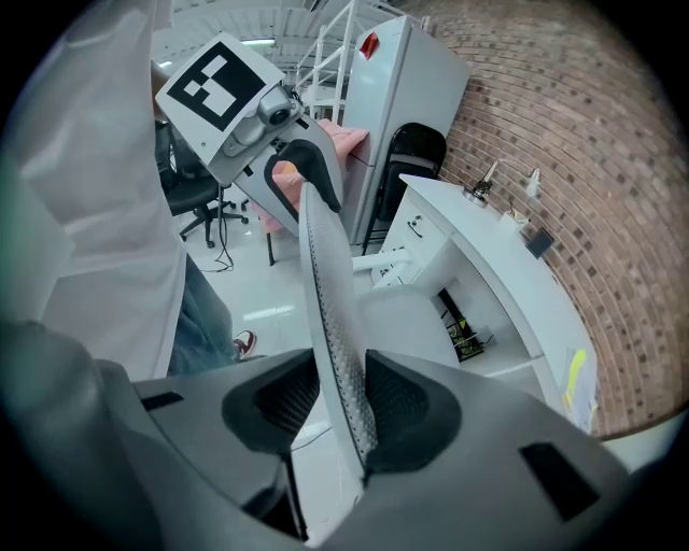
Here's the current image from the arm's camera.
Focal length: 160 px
Relative to the camera, point [300, 273] sits at a depth of 47 inches.
Relative to the camera, point [447, 212] sits at a depth of 21 inches.
Relative to the camera, point [423, 181] sits at a depth of 27 inches.
Relative to the camera, point [225, 133] sits at a depth of 3 inches.
Relative to the camera, point [282, 253] sits at a depth of 50 inches.
